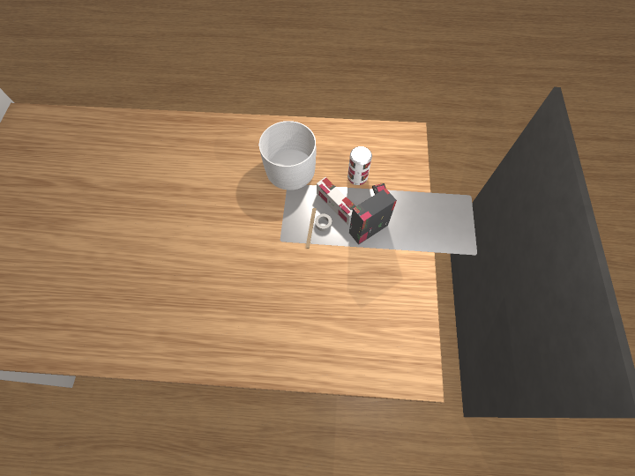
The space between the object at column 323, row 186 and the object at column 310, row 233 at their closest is 3.7 centimetres.
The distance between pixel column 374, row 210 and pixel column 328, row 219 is 18.6 centimetres.
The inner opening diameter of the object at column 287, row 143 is 16.4 centimetres.
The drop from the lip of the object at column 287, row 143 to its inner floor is 13.2 centimetres.
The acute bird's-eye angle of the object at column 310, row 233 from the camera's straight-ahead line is 10 deg.
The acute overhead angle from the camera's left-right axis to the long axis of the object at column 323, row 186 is 49 deg.
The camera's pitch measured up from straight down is 25 deg.
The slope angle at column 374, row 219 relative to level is 89 deg.
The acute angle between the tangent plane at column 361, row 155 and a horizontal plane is 0 deg.
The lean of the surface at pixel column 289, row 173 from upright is 1 deg.
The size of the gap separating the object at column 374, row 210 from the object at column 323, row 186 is 2.1 centimetres.
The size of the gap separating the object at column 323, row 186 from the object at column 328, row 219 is 2.9 centimetres.
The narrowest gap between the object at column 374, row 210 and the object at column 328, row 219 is 5.8 centimetres.
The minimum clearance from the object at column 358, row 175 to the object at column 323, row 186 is 7.2 centimetres.
